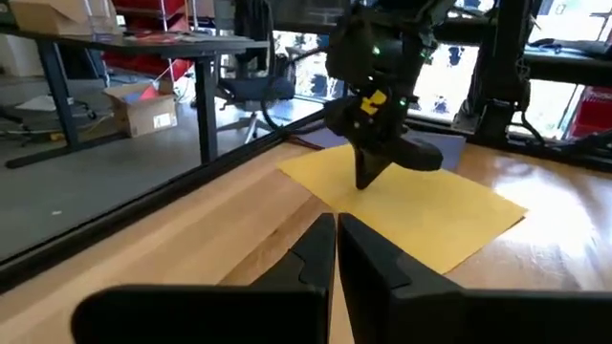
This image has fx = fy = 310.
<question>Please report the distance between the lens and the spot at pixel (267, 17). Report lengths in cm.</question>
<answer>243.8cm.</answer>
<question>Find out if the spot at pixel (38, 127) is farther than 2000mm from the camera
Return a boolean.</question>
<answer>True</answer>
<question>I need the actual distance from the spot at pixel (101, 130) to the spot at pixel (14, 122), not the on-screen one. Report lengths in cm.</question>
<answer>82.7cm.</answer>
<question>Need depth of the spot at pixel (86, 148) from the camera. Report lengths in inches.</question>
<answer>101.8in.</answer>
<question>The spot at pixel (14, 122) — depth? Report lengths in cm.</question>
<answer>287.0cm.</answer>
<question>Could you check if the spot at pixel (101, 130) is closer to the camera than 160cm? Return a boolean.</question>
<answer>False</answer>
